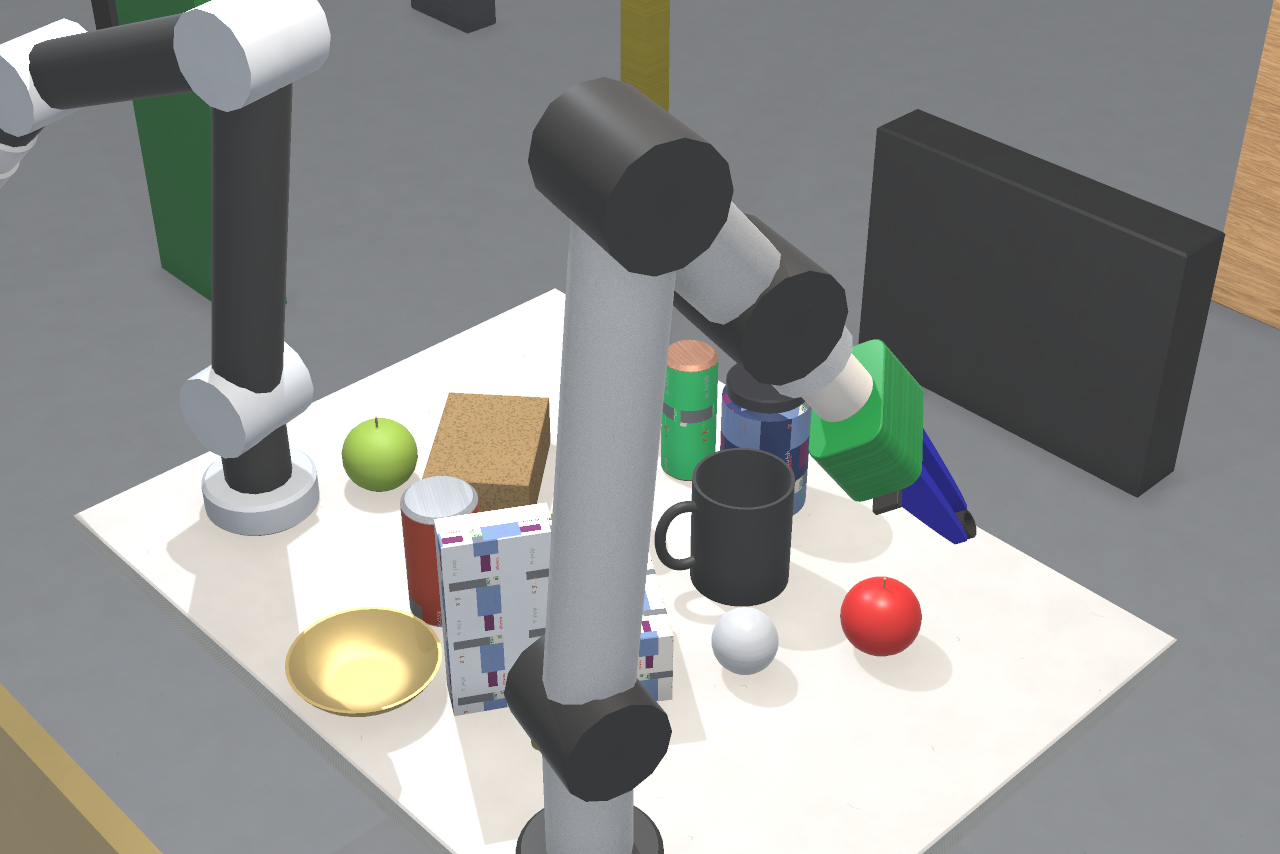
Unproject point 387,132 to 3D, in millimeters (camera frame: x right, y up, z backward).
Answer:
(-527, 615, -3740)

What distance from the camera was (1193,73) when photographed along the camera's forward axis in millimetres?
3990

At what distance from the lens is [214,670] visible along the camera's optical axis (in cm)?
240.9

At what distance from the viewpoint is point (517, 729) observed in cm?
146.4

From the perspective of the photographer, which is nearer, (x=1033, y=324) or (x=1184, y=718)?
(x=1184, y=718)

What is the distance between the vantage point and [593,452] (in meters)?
1.08

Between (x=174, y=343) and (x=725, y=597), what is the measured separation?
1750 millimetres

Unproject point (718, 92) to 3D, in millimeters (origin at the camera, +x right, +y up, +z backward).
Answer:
(171, 729, -3904)

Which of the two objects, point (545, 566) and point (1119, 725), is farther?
point (1119, 725)

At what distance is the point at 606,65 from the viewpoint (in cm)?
401.9

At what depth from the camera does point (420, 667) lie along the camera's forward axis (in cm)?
150.9

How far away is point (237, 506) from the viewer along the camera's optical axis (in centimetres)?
165.0

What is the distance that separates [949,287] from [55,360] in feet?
4.90

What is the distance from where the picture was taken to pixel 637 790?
4.625ft

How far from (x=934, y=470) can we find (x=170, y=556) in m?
0.73

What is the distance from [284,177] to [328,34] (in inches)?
5.08

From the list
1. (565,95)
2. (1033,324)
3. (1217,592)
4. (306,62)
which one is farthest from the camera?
(1033,324)
